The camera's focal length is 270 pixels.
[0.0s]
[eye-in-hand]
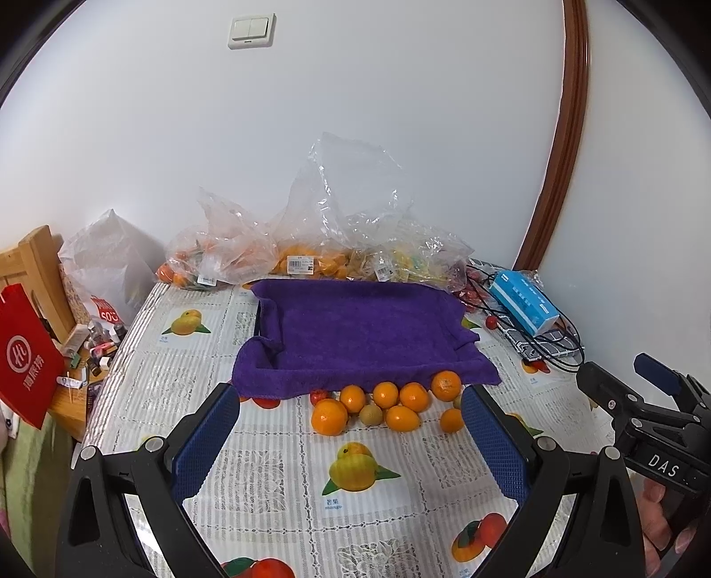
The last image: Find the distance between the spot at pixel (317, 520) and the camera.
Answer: 8.2 inches.
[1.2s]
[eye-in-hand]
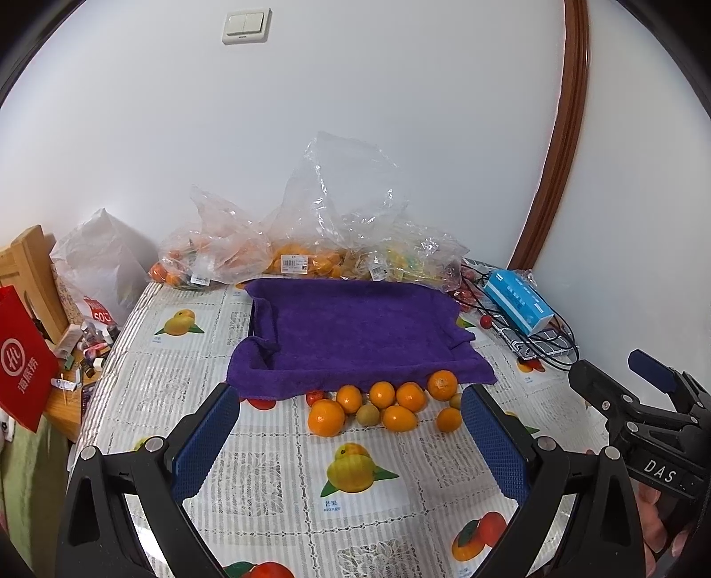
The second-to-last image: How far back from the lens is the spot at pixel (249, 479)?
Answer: 9.0 inches.
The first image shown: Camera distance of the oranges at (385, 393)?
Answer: 12.7 inches.
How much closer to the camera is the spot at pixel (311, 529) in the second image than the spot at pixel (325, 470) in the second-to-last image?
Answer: 2.2 inches.
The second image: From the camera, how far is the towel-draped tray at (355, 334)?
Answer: 16.9 inches.
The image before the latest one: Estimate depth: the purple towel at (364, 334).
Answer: 17.1 inches.
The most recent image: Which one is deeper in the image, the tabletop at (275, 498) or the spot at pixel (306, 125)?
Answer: The spot at pixel (306, 125).
